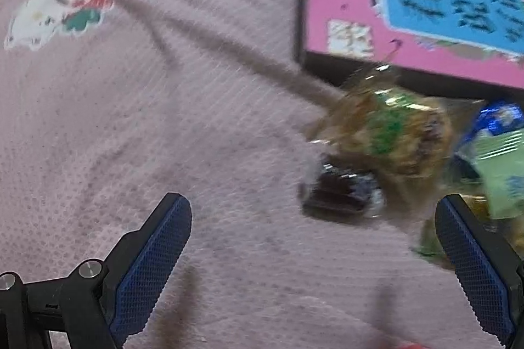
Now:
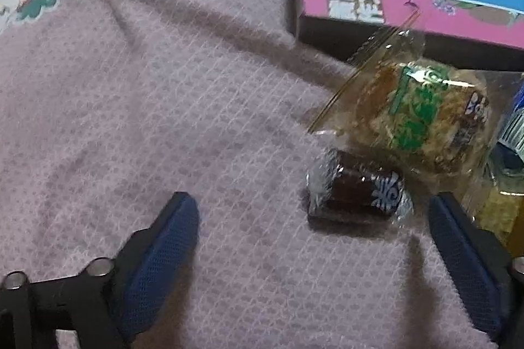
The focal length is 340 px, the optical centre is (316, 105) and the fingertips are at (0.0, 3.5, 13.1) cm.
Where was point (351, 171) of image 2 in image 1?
[336, 169]
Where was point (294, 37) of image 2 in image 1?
[300, 65]
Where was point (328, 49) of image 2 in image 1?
[325, 77]
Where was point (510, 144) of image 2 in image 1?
[466, 157]
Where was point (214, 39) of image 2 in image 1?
[237, 64]
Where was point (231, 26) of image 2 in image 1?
[250, 54]
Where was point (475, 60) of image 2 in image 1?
[444, 89]
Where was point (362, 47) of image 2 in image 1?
[350, 77]
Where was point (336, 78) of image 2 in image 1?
[329, 100]
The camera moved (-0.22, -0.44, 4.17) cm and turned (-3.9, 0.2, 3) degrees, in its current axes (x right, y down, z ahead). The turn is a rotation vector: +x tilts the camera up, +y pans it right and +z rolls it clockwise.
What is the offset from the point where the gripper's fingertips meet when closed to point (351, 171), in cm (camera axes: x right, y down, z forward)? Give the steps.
Same point in image 1: (336, 169)
Lens distortion: small
With the camera's turn undone = (336, 169) rotated by (3.9, -0.2, -3) degrees = (337, 144)
Parallax in y = 144 - 171 = -27 px
Pixels from centre = 144 - 105 = 39 px
Depth = (focal length * move down - pixels from centre * move ahead) / parallax = (340 * (-0.44) - 39 * 4.17) / (-27) = (-149.6 - 162.63) / (-27) = -312.23 / (-27) = 11.6 cm
Right of the camera = (x - centre x) * depth / focal length = (351 - 316) * 11.6 / 340 = 1.2 cm
Down from the camera = (y - centre y) * depth / focal length = (171 - 105) * 11.6 / 340 = 2.3 cm
From the fingertips = (right, down, depth) - fingertips = (1.2, 2.3, 11.6) - (0.0, 3.5, 13.1) = (1.2, -1.2, -1.5) cm
Between the fingers? maybe
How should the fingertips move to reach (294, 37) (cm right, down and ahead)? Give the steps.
Same point in image 1: (300, 65)
Lens distortion: small
With the camera's turn undone = (300, 65) rotated by (3.9, -0.2, -3) degrees = (296, 42)
Parallax in y = 42 - 37 = 5 px, too small to triangulate
Estimated depth: about 14.3 cm
Right of the camera = (x - centre x) * depth / focal length = (294 - 316) * 14.3 / 340 = -0.9 cm
Down from the camera = (y - centre y) * depth / focal length = (37 - 105) * 14.3 / 340 = -2.9 cm
From the fingertips = (right, down, depth) - fingertips = (-0.9, -2.9, 14.3) - (0.0, 3.5, 13.1) = (-0.9, -6.4, 1.2) cm
Between the fingers? no
